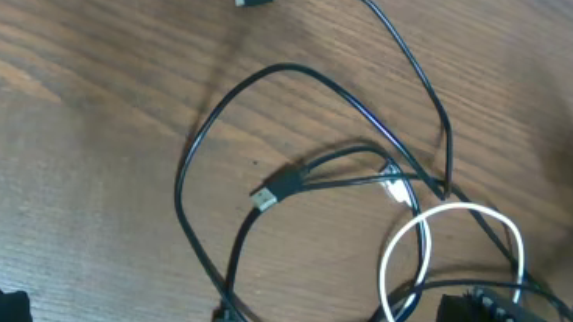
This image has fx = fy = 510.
farthest of the surface at (302,33) and the surface at (112,210): the surface at (302,33)
farthest of the surface at (101,78) and the surface at (299,143): the surface at (299,143)
the surface at (228,137) camera distance: 0.328 m
depth of the smaller plug near (246,0): 0.339 m
depth to the surface at (133,318): 0.295 m
the surface at (229,162) range from camera: 0.327 m
